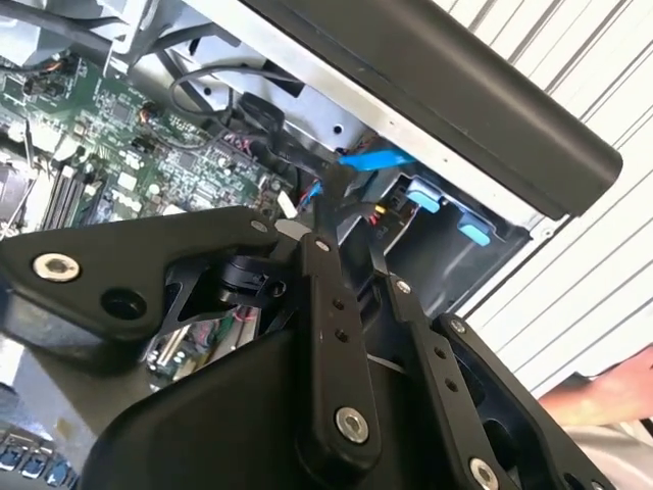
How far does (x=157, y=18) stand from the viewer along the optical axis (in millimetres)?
181

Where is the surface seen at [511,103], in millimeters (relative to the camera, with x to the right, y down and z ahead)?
(73, -55, 158)

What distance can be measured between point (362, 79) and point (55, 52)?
0.199 metres

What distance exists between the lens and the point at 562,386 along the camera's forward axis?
1.913ft

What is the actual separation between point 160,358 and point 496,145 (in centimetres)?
39.3

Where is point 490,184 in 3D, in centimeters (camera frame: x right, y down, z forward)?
(7.1, -2.5, 17.2)

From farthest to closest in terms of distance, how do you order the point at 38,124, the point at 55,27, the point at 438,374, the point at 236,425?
the point at 38,124 → the point at 55,27 → the point at 438,374 → the point at 236,425

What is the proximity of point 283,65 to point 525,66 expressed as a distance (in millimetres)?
228

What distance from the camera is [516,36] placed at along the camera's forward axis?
28.7 centimetres

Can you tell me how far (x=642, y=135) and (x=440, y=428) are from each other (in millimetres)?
357

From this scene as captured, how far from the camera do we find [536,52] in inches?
11.51

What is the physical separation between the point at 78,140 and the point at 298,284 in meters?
0.307

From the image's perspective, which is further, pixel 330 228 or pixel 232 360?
pixel 330 228

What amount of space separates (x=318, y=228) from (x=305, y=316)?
0.054 m

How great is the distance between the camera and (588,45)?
0.289 m

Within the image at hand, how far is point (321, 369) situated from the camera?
0.073 meters

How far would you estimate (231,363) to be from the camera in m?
0.074

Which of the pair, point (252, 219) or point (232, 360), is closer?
point (232, 360)

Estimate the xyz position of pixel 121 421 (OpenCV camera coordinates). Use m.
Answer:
(-0.029, 0.025, 0.057)

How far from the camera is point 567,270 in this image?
1.261ft

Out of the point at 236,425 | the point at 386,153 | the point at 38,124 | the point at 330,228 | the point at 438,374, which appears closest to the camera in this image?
the point at 236,425

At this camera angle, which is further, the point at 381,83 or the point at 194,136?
the point at 194,136

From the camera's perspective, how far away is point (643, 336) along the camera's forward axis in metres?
0.430
